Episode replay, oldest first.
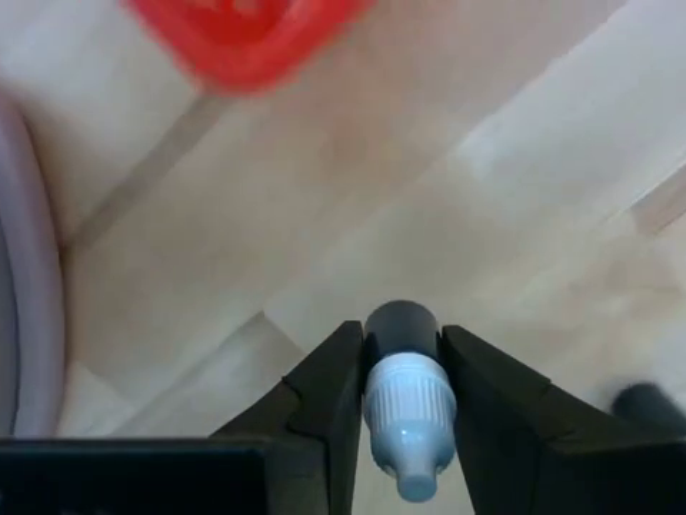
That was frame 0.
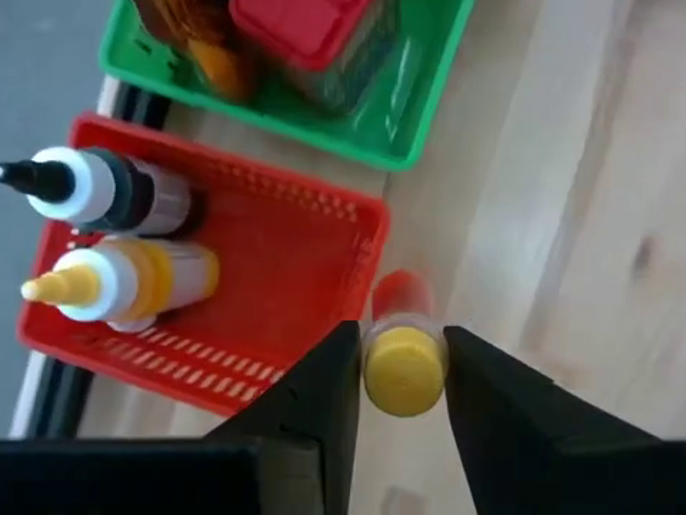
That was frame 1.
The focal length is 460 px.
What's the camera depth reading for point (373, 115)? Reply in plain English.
It's about 10.1 inches away.
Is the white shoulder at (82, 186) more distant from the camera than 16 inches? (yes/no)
no
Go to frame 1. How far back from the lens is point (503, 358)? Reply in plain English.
Roughly 3.3 inches from the viewpoint.
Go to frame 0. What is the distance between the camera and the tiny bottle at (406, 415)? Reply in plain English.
Looks like 3.1 inches.
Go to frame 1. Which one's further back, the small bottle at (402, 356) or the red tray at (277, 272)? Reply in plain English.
I think the red tray.
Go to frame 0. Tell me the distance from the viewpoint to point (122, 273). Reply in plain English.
It's roughly 5.2 inches from the lens.
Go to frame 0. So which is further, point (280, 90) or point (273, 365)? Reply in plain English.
Point (273, 365) is the more distant one.
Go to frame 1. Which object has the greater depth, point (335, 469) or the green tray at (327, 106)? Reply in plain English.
The green tray at (327, 106) is the more distant one.
